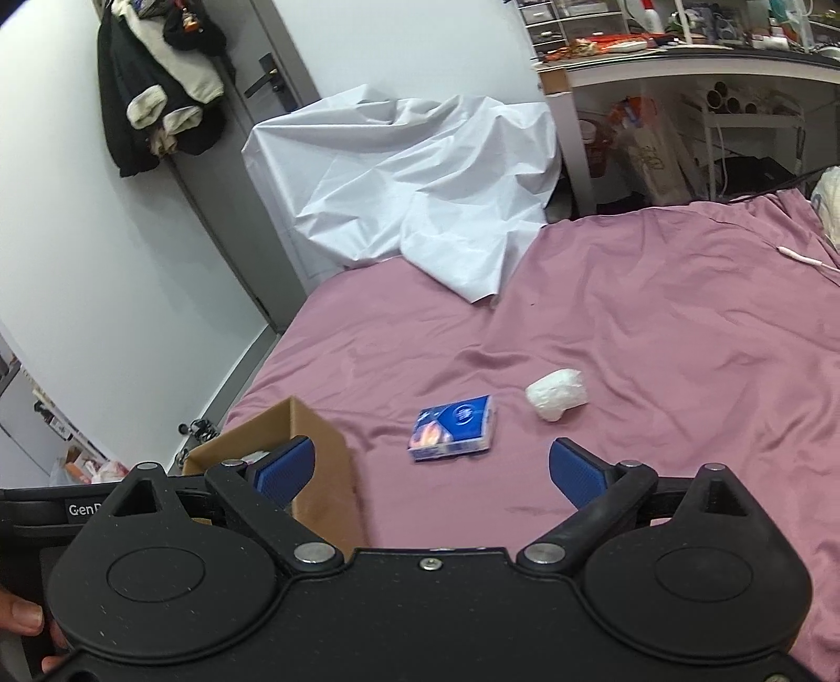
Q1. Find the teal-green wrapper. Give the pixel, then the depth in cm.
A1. no teal-green wrapper in this image

Q2. is the white wad thinner than 2 cm across
A2. nope

Q3. Give a pixel on the tissue pack, and its distance along the optical axis in cm.
A3. (x=453, y=429), 32.2 cm

